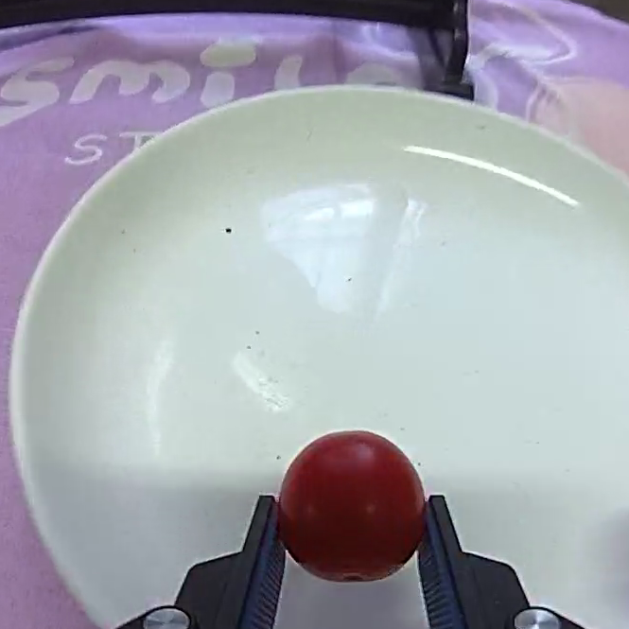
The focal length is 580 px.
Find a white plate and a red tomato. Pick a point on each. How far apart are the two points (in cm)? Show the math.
White plate: pixel (428, 271), depth ≈ 21.7 cm
Red tomato: pixel (349, 494), depth ≈ 11.2 cm
Gap in the image plane ≈ 6.9 cm
Depth gap = 21.7 - 11.2 = 10.5 cm
Distance = √(gap in the image plane² + depth gap²) = √(6.9² + 10.5²) = 12.6 cm
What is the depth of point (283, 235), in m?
0.216
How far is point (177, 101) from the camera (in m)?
0.256
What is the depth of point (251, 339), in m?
0.190
